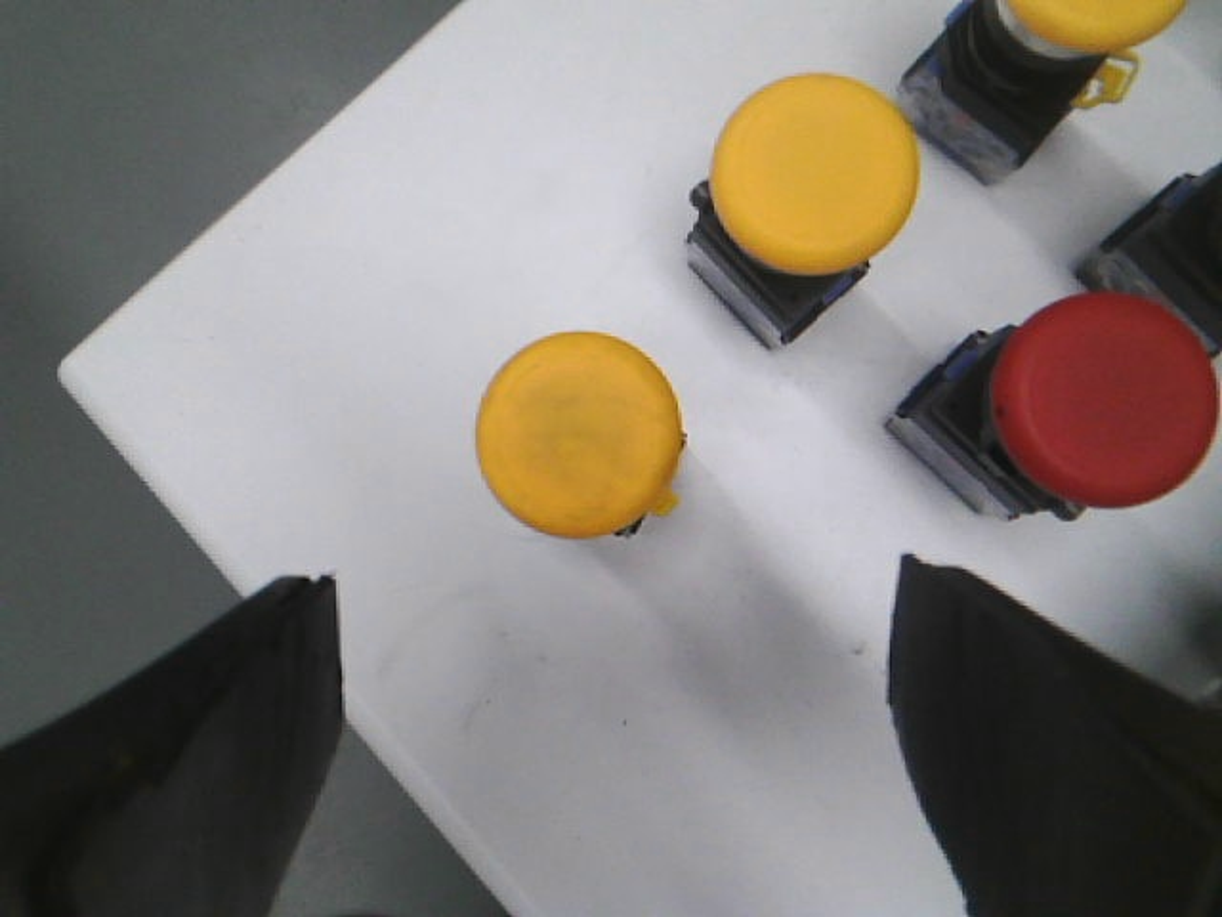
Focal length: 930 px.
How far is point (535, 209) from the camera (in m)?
0.252
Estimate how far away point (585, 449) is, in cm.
16.9
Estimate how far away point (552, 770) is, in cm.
23.5
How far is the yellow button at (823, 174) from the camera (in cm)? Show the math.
Actual size: about 3.7 cm
Endpoints: (711, 174), (917, 174)
Size in the image = 917 - 711 = 206 px
Depth = focal length * actual size / size in the image = 930 * 3.7 / 206 = 16.7 cm
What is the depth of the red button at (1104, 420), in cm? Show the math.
Actual size: about 3.8 cm
Endpoints: (1104, 293), (1104, 505)
Size in the image = 505 - 293 = 212 px
Depth = focal length * actual size / size in the image = 930 * 3.8 / 212 = 16.7 cm
